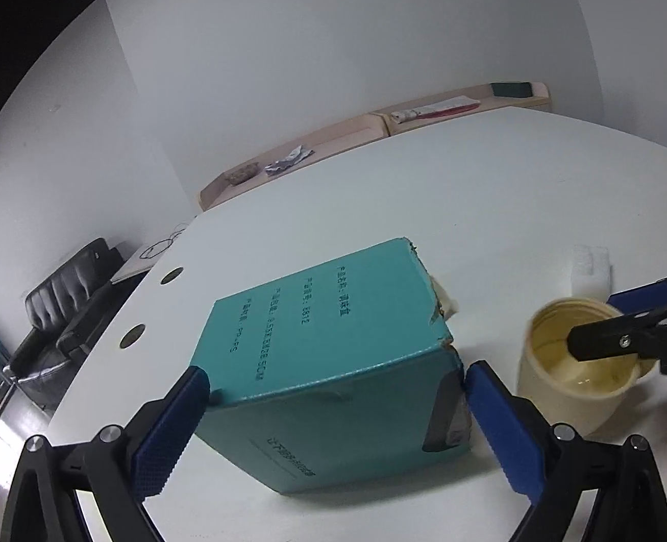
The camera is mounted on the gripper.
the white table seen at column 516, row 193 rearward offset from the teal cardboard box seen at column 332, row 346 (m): 0.254
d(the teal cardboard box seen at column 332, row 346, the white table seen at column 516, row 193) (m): 0.378
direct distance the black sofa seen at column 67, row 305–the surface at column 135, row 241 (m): 0.878
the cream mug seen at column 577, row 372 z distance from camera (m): 0.129
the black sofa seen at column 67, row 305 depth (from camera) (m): 1.838
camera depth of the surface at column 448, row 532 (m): 0.109
